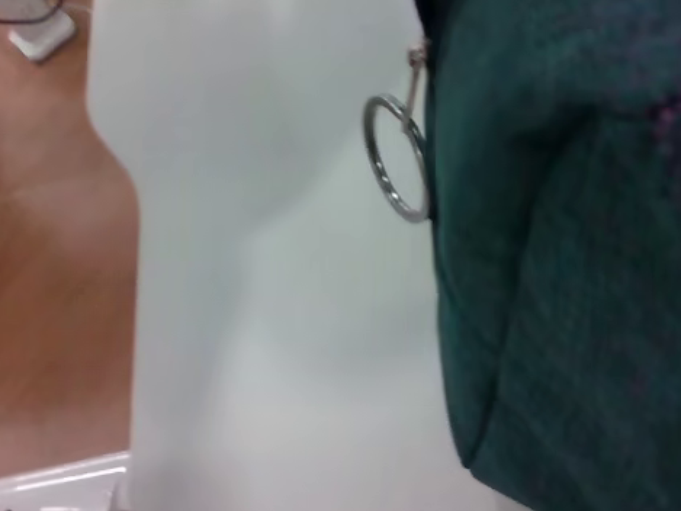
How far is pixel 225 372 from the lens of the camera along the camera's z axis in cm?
31.1

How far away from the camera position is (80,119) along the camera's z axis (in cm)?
152.1

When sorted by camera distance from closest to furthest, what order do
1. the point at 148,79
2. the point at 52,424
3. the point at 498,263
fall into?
the point at 498,263, the point at 148,79, the point at 52,424

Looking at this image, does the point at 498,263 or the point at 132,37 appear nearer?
the point at 498,263

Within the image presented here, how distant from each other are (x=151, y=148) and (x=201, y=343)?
0.09 meters

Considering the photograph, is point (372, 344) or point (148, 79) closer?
point (372, 344)

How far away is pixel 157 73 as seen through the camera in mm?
365

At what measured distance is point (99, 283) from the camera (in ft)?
4.52

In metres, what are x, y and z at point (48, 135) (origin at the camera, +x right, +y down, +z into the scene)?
(-0.503, -0.207, 1.531)

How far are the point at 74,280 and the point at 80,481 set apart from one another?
34.4 cm

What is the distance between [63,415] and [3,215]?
0.39 m

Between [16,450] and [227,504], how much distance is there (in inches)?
43.78

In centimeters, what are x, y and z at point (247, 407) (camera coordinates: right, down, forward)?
(-3.2, 5.2, 30.4)

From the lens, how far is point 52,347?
1353 mm

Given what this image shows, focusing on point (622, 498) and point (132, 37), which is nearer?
point (622, 498)

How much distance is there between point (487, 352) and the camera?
188mm

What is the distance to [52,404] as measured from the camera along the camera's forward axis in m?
1.31

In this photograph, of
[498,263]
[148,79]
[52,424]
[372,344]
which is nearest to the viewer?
[498,263]

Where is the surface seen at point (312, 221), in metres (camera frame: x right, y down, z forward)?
(-0.010, -0.012, 0.319)

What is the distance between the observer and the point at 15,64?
1.61 meters

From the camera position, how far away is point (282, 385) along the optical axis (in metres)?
0.30

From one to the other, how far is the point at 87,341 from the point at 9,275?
0.668 feet

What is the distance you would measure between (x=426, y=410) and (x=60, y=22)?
1430mm
